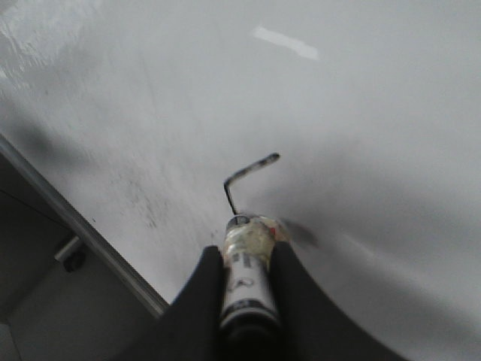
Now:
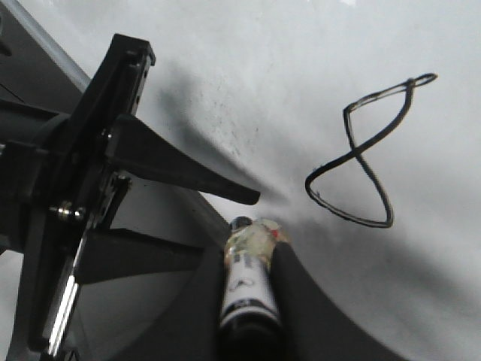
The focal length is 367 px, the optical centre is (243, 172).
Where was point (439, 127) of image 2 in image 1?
[288, 193]
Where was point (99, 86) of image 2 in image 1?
moved
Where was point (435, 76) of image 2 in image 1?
[277, 153]
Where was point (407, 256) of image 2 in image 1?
hidden
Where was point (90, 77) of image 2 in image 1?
[28, 165]
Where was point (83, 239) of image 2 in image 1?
out of view
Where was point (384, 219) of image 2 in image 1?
hidden
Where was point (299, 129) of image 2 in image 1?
[195, 201]
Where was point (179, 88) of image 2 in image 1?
[100, 171]
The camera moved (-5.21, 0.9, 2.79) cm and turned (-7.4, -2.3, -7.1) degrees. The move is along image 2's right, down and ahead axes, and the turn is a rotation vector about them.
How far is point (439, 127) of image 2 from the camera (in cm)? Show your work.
In image 1: (288, 193)
Lens distortion: small
Corrected for the turn = (288, 193) rotated by (7.4, 2.3, 7.1) degrees = (303, 152)
Disparity in x = 303 - 439 = -136 px
Pixels from centre = 303 - 243 = 60 px
Depth = (focal length * move right - pixels from centre * move ahead) / disparity = (367 * (-5.21) - 60 * 2.79) / (-136) = (-1912.07 - 167.4) / (-136) = -2079.47 / (-136) = 15.3 cm
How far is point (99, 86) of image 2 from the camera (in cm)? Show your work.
In image 1: it moved, so can't triangulate
Depth by eye ~ 17.1 cm
